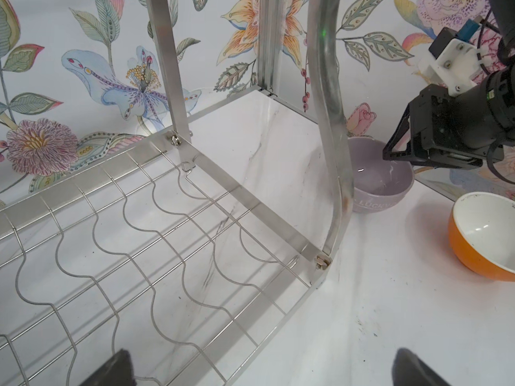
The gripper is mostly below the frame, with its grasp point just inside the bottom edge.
Question: Compute the lateral displacement of the lavender bowl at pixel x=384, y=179 from the center of the fingertips. Answer in centimetres.
Answer: Right: 18.8 centimetres

Question: Compute the lateral displacement of the dish rack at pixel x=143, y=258 from the center of the fingertips. Answer in centimetres.
Answer: Left: 14.6 centimetres

Question: tcp to the dish rack along the approach axis, how far
Answer in centimetres.
Answer: About 21.2 centimetres

Question: Does the TCP fall short of the lavender bowl after 13 centimetres along its heading? Write 1 for yes and 0 for no.
Answer: 1

